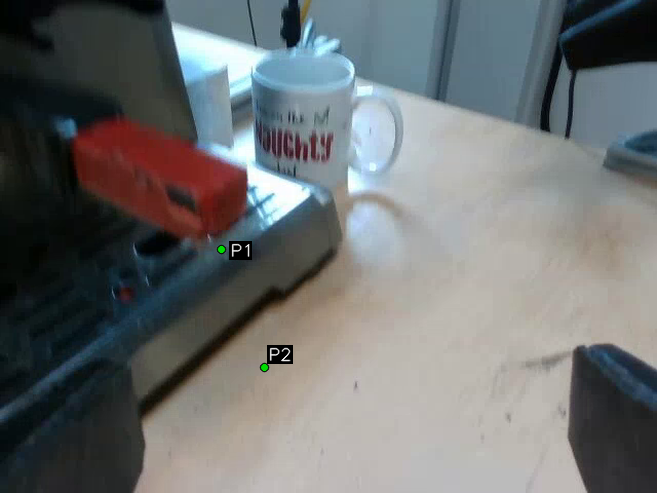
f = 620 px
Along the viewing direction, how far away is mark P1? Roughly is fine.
About 36 centimeters
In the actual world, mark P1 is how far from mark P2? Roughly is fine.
About 7 centimeters
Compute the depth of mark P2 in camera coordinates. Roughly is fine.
About 36 centimeters
